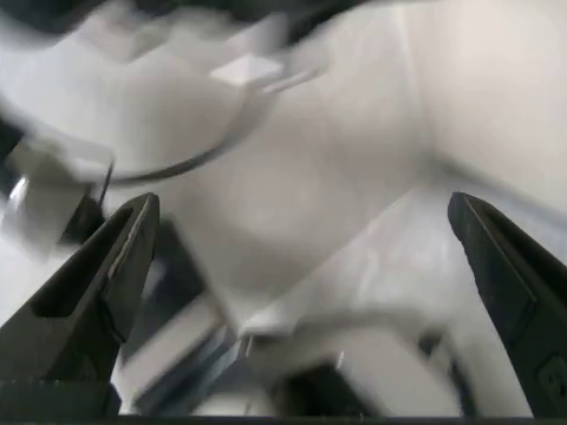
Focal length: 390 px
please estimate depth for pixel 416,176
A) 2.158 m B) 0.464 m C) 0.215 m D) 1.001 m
D)
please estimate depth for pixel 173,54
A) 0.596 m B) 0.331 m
A)
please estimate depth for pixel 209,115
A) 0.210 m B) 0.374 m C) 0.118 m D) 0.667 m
D)
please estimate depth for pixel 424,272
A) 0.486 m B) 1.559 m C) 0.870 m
C)
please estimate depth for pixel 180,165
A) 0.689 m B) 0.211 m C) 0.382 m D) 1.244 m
A)
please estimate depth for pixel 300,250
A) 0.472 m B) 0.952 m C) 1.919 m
B)
